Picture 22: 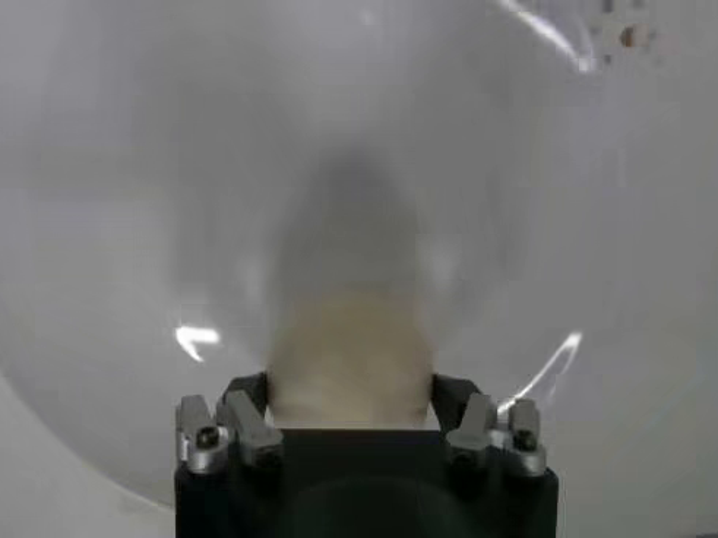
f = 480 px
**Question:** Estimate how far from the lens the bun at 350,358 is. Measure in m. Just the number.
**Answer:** 0.221

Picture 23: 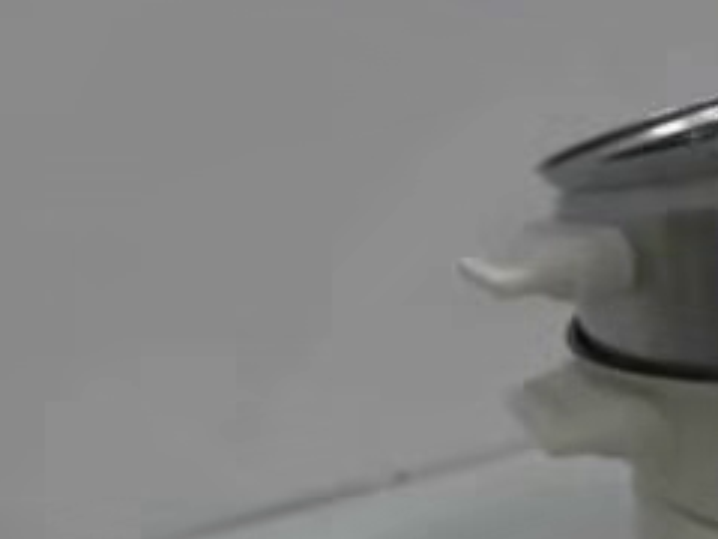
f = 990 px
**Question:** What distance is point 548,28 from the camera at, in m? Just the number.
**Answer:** 0.726

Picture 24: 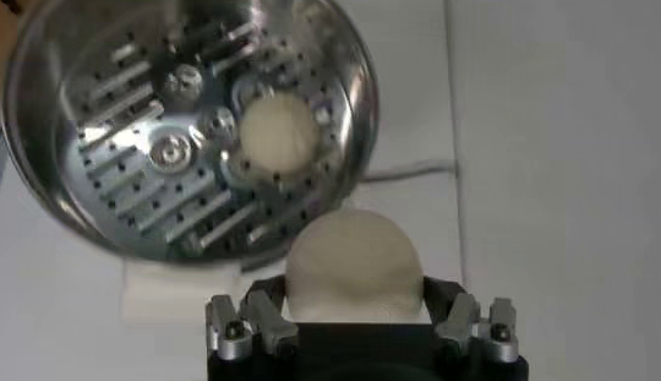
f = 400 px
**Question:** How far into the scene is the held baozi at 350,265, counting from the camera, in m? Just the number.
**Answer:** 0.224

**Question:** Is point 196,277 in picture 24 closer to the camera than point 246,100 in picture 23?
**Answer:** Yep

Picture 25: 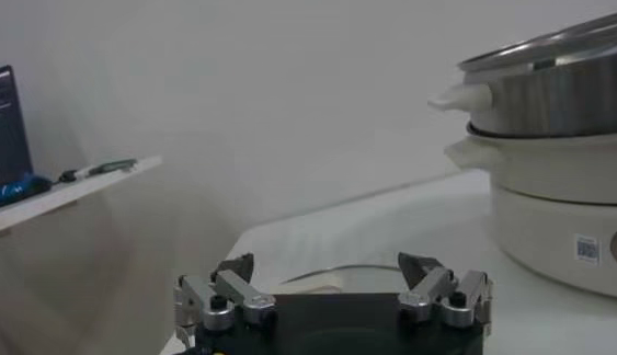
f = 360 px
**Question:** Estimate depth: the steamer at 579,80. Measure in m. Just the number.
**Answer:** 0.256

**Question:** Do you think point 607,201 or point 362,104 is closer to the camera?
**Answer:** point 607,201

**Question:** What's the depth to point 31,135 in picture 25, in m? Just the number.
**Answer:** 0.810

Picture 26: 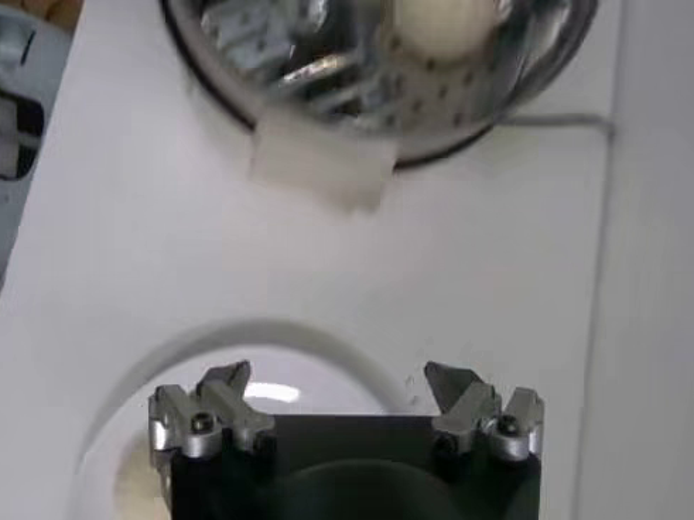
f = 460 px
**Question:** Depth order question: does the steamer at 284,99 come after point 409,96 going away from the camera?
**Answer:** Nope

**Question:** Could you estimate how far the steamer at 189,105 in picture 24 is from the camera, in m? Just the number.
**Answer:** 0.397

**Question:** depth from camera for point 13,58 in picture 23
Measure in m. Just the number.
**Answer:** 0.689

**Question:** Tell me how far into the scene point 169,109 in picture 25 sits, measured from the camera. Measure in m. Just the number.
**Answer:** 0.758

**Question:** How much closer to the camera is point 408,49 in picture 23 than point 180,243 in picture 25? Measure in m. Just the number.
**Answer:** 0.117

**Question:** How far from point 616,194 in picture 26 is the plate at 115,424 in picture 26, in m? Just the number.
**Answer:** 0.569

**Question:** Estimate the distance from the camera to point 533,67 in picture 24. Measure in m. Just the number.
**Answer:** 0.677

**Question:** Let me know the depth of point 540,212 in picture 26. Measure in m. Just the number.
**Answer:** 0.527

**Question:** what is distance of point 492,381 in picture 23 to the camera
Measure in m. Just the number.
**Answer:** 0.747

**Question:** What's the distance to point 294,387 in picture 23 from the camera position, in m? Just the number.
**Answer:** 0.733

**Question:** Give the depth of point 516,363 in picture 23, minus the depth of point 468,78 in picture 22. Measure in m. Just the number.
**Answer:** 0.505

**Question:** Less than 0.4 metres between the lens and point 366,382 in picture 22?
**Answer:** Yep

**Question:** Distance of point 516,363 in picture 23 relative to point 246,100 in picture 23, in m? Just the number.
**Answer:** 0.271

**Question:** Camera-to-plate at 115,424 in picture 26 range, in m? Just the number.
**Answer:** 0.386

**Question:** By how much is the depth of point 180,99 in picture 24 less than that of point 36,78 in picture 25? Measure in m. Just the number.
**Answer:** 0.380

